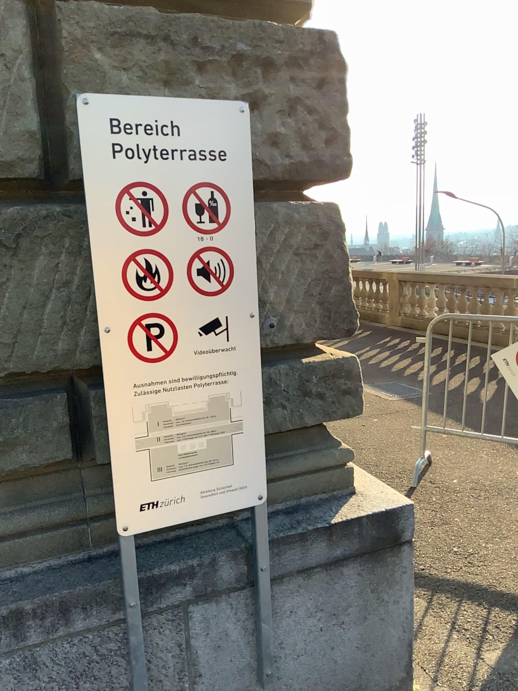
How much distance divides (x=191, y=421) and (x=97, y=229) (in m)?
0.55

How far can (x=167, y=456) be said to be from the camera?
4.98ft

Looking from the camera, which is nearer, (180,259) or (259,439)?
(180,259)

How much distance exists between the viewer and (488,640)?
227cm

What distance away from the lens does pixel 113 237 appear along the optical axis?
4.51 ft

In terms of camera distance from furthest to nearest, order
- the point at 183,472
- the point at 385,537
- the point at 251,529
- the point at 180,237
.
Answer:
1. the point at 385,537
2. the point at 251,529
3. the point at 183,472
4. the point at 180,237

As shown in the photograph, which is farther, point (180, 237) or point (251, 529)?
point (251, 529)

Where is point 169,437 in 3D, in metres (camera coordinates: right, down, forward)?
(-0.23, 0.26, 1.50)

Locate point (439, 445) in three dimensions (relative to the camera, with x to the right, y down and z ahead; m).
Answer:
(1.37, 0.81, 4.29)

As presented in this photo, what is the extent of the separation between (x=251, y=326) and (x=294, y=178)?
0.58m

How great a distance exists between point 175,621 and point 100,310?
961 millimetres

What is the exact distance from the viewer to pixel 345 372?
6.09 feet

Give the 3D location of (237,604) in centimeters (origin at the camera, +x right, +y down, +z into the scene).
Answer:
(-6, 82, 175)

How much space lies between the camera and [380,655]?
1.98 m

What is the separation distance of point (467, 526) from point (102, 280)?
2595mm

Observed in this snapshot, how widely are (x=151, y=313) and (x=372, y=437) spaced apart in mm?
3357

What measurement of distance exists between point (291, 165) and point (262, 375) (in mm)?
676

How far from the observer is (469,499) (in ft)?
11.2

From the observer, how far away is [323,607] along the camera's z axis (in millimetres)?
1836

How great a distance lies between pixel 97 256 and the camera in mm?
1380

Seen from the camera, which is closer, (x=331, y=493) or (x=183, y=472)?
(x=183, y=472)

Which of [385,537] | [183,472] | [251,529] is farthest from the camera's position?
[385,537]

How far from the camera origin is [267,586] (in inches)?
68.5
